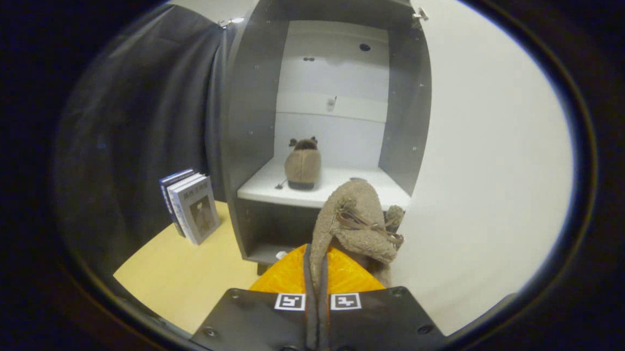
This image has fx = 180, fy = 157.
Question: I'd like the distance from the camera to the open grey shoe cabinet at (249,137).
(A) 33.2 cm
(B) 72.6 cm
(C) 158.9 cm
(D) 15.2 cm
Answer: A

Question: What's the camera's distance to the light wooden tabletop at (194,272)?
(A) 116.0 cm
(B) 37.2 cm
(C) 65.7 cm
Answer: B

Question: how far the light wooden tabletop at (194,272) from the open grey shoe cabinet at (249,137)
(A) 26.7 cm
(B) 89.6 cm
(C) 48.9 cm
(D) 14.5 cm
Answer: C

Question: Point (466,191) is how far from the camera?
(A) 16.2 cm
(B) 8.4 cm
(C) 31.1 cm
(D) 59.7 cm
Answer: A

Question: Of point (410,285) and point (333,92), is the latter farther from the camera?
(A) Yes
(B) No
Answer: A

